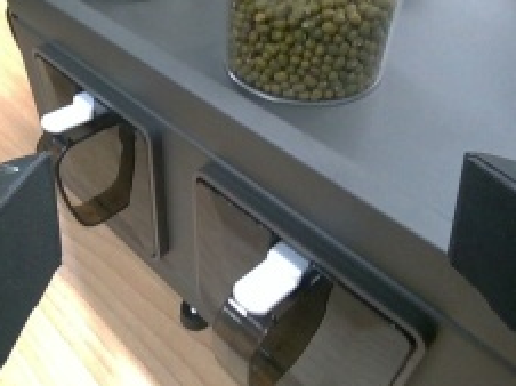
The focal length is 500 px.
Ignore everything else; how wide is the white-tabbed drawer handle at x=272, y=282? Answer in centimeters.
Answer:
around 1.1 centimeters
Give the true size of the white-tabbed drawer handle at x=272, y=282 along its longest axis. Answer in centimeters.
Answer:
around 2.4 centimeters
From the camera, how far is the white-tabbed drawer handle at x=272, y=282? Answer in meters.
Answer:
around 0.139 meters
